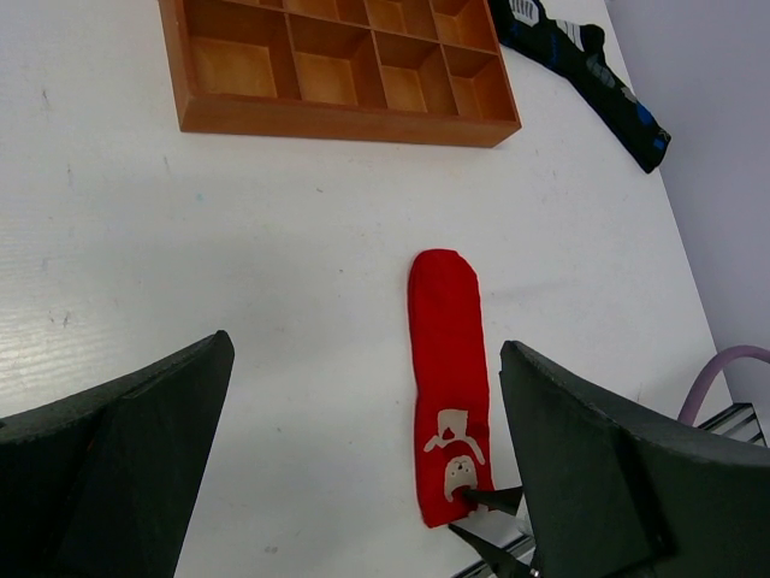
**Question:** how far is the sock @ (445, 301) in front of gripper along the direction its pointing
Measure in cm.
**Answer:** 20.3

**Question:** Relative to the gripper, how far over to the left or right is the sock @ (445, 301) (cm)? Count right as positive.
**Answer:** 6.4

